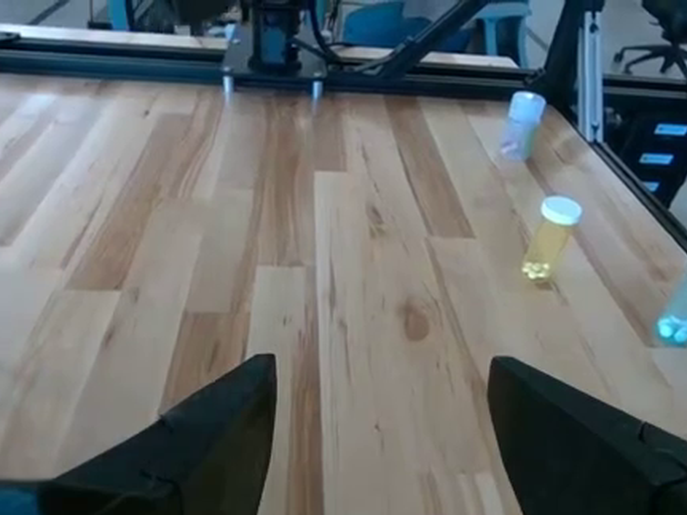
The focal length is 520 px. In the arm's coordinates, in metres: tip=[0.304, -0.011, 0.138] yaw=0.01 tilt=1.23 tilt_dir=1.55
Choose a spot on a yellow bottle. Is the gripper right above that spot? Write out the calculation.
Yellow bottle: at (552, 239)
Going straight down, the gripper lands: below the picture
Offset right in the picture ≈ 0.146 m
Offset up in the picture ≈ 0.237 m
Picture right, in the arm's axes = (cos(yaw), sin(yaw)) = (cos(0.01), sin(0.01)) = (1.000, 0.010)
Picture up, in the arm's axes = (-sin(yaw), cos(yaw)) = (-0.010, 1.000)
Move = offset right × picture right + offset up × picture up = 0.146 × (1.000, 0.010) + 0.237 × (-0.010, 1.000) = (0.144, 0.238) m
Target = tip + move = (0.304, -0.011) + (0.144, 0.238) = (0.448, 0.227) m
Distance to move = √(0.144² + 0.238²) = 0.278 m
Lined up (within 0.02 m)? 0.278 ≥ 0.02, so no
